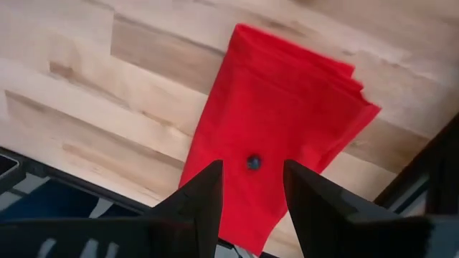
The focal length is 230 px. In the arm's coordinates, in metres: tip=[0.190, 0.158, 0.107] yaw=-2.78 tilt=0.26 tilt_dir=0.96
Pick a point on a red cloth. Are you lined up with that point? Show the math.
Red cloth: pixel (289, 110)
Where the gripper would land: (273, 93)
Error right in the picture ≈ 0.015 m
Error up in the picture ≈ -0.015 m
Picture right, in the arm's axes = (cos(yaw), sin(yaw)) = (cos(-2.78), sin(-2.78)) = (-0.935, -0.354)
Picture up, in the arm's axes = (-sin(yaw), cos(yaw)) = (0.354, -0.935)
Move = error right × picture right + error up × picture up = 0.015 × (-0.935, -0.354) + (-0.015) × (0.354, -0.935) = (-0.019, 0.009) m
Goal = tip + move = (0.190, 0.158) + (-0.019, 0.009) = (0.171, 0.167) m
Length of the move = √((-0.019)² + 0.009²) = 0.021 m
Lined up (within 0.02 m)? 0.021 ≥ 0.02, so no
